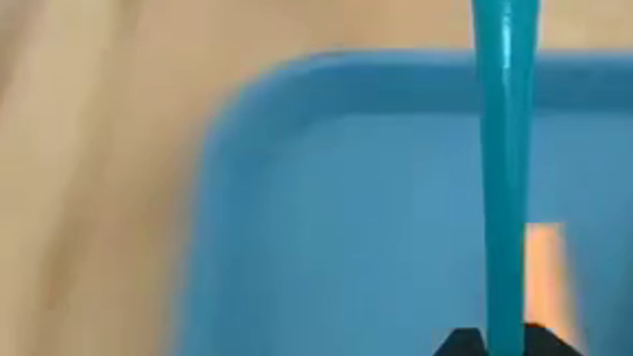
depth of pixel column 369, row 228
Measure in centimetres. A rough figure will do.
26

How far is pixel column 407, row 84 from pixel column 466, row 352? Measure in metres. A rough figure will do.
0.21

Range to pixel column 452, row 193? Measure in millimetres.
271

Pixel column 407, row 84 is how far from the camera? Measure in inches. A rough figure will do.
12

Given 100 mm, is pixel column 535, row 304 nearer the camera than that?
nope

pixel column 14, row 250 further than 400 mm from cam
nope

